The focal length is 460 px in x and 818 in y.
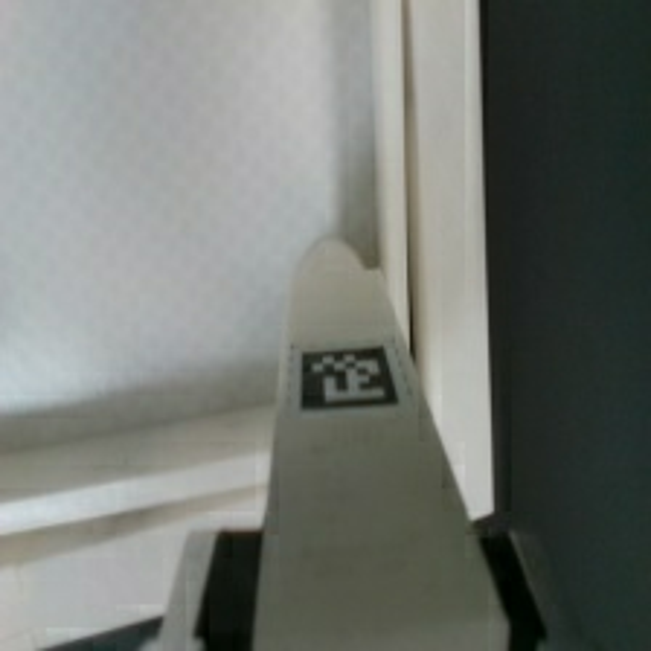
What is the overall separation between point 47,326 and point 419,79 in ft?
0.48

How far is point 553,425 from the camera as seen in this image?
19.6cm

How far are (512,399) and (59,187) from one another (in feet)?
0.60

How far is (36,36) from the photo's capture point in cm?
16.2

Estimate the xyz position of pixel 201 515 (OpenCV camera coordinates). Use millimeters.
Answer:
(-47, 40, 169)

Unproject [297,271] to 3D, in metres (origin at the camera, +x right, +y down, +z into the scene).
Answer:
(-0.013, -0.011, 0.180)

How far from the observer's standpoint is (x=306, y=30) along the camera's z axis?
16.6 centimetres

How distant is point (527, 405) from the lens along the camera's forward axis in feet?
0.64

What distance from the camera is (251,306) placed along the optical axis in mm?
181

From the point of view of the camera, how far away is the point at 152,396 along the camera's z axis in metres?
0.18

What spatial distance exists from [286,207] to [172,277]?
4.6cm

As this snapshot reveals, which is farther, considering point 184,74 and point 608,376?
point 608,376

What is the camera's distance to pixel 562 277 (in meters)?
0.19

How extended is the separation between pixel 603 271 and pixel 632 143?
0.03 meters

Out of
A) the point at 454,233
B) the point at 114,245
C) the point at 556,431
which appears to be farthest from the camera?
the point at 556,431

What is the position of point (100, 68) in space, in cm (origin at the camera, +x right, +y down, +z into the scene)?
(-8.2, -5.1, 16.5)

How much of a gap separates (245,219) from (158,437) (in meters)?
0.06

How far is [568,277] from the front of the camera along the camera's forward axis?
0.19 metres

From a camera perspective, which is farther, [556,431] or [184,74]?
[556,431]

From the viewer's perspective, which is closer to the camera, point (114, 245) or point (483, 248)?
point (483, 248)

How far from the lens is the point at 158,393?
0.606 ft

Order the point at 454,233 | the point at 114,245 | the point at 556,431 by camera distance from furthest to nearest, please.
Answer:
the point at 556,431
the point at 114,245
the point at 454,233

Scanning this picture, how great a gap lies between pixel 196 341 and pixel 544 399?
0.14 m
